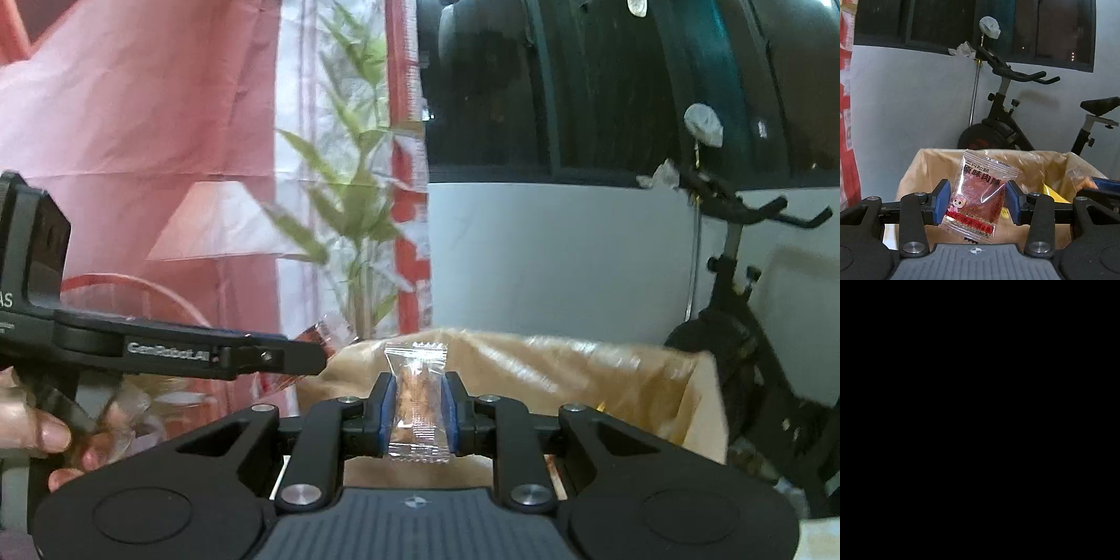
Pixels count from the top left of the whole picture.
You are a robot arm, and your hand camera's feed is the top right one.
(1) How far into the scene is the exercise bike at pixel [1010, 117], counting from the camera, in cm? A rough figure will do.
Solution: 135 centimeters
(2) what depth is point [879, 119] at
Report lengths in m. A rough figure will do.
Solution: 1.05 meters
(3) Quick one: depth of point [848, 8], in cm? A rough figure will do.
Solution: 49 centimeters
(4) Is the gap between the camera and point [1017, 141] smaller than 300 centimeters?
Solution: Yes
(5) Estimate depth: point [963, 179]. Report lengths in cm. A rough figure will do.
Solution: 16 centimeters
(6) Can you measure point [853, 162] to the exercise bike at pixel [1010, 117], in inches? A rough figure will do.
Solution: 38 inches
